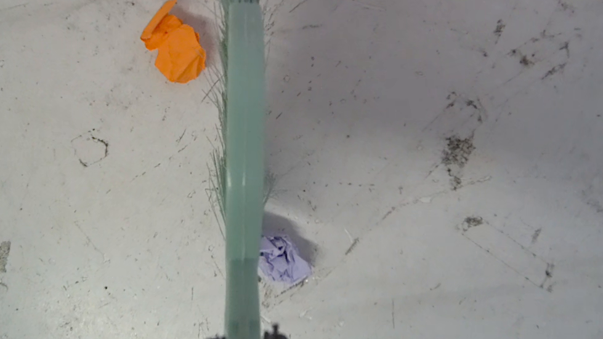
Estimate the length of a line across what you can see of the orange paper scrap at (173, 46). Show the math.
Physical size: about 4.2 cm
Edge pixels: (155, 15), (193, 78)
Size in the image = sqrt((193 - 155)^2 + (78 - 15)^2) = 74 px
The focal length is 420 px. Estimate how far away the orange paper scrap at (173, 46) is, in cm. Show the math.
Distance = focal length * physical size / size in the image = 420 * 4.2 / 74 = 23.8 cm
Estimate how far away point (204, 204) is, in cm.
24.7
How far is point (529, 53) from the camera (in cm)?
22.7
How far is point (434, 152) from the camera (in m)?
0.230
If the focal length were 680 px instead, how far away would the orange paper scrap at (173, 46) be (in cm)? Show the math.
Distance = focal length * physical size / size in the image = 680 * 4.2 / 74 = 38.6 cm
